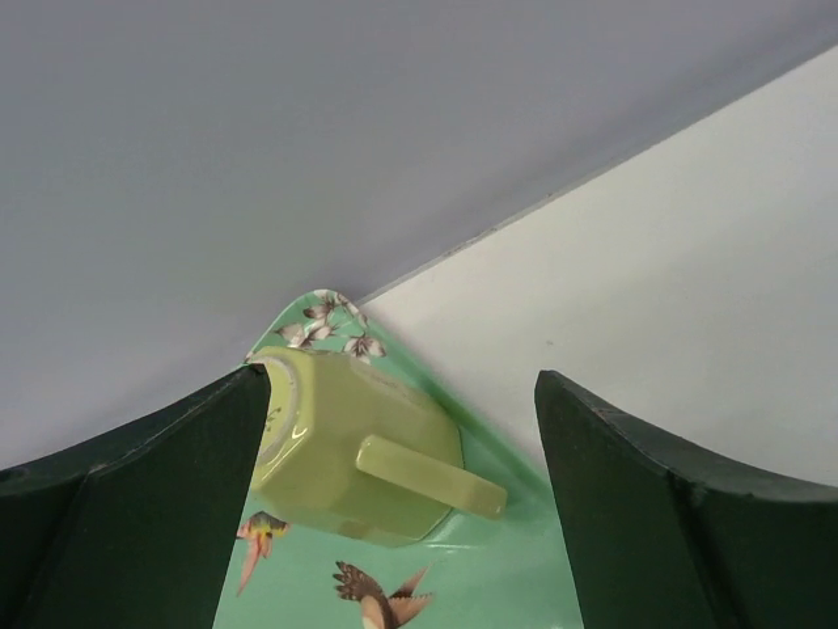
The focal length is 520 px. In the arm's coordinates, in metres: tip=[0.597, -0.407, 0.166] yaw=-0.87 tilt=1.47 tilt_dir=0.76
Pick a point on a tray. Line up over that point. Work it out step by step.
Tray: at (485, 583)
Where the gripper would land: (538, 487)
Offset right in the picture ≈ -0.031 m
Offset up in the picture ≈ -0.040 m
Picture right, in the arm's axes = (cos(yaw), sin(yaw)) = (cos(-0.87), sin(-0.87)) = (0.645, -0.764)
Picture up, in the arm's axes = (-sin(yaw), cos(yaw)) = (0.764, 0.645)
Move = offset right × picture right + offset up × picture up = -0.031 × (0.645, -0.764) + (-0.040) × (0.764, 0.645) = (-0.051, -0.002) m
New position = tip + move = (0.597, -0.407) + (-0.051, -0.002) = (0.546, -0.409) m
Length of the move = √((-0.051)² + (-0.002)²) = 0.051 m
Lined up to begin with (within 0.02 m)? 0.051 ≥ 0.02, so no
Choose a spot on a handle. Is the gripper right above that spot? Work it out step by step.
Handle: at (434, 475)
Where the gripper would land: (538, 487)
Offset right in the picture ≈ -0.025 m
Offset up in the picture ≈ -0.006 m, ignoring height (the point only appears above the landing spot because of the viewpoint)
Picture right, in the arm's axes = (cos(yaw), sin(yaw)) = (cos(-0.87), sin(-0.87)) = (0.645, -0.764)
Picture up, in the arm's axes = (-sin(yaw), cos(yaw)) = (0.764, 0.645)
Move = offset right × picture right + offset up × picture up = -0.025 × (0.645, -0.764) + (-0.006) × (0.764, 0.645) = (-0.021, 0.015) m
New position = tip + move = (0.597, -0.407) + (-0.021, 0.015) = (0.576, -0.392) m
Length of the move = √((-0.021)² + 0.015²) = 0.026 m
Lined up (within 0.02 m)? 0.026 ≥ 0.02, so no
